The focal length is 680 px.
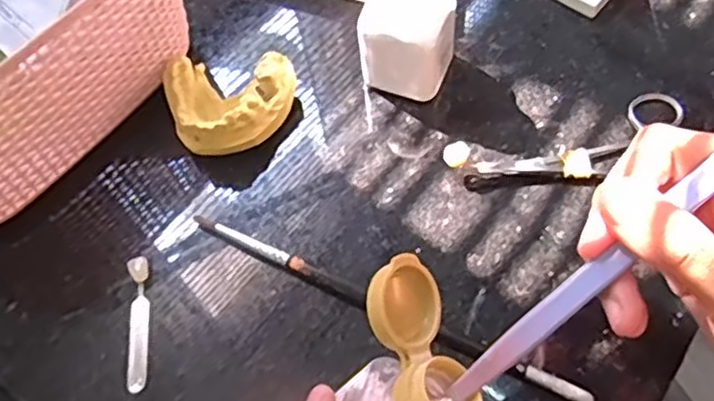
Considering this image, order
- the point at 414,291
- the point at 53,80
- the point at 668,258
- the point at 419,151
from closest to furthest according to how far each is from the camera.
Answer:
the point at 668,258, the point at 414,291, the point at 53,80, the point at 419,151

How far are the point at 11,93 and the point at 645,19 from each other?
1.069 feet

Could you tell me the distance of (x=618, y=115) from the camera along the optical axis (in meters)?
0.343

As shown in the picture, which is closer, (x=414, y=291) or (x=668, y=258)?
(x=668, y=258)

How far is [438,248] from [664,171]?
0.419ft

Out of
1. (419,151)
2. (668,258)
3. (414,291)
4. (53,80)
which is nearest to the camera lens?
(668,258)

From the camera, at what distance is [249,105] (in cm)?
33.4

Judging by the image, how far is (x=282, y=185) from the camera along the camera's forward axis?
341 millimetres

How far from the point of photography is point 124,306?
319 millimetres

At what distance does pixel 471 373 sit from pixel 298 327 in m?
0.101

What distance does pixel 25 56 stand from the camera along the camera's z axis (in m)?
0.286

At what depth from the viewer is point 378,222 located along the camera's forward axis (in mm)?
327

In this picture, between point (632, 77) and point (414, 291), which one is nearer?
point (414, 291)

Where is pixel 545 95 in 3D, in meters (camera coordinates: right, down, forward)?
(0.103, -0.057, 0.353)

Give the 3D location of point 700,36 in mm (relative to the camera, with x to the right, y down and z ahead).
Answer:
(199, -94, 362)

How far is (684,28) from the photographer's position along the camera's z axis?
1.202 feet

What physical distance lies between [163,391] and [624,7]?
315mm

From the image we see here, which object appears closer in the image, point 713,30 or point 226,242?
point 226,242

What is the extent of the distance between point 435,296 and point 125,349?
143mm

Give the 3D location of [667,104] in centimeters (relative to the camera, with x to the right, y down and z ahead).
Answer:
(16.7, -5.1, 34.2)

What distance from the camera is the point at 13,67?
28.5 centimetres

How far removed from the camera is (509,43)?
37.3cm

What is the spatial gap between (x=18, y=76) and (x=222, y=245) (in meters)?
0.110
